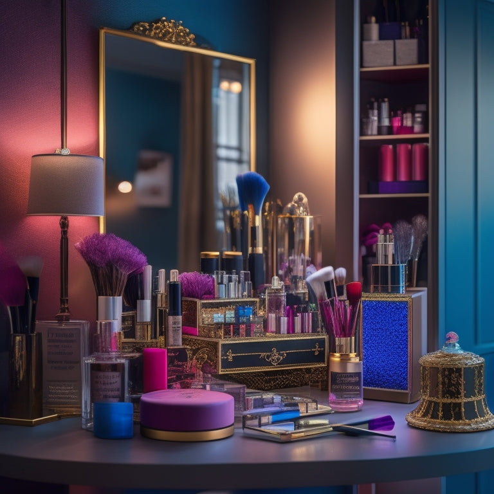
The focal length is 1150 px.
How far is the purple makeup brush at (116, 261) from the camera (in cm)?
147.3
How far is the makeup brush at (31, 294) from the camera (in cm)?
142.7
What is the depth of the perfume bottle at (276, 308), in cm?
160.9
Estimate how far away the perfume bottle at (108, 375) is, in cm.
137.7
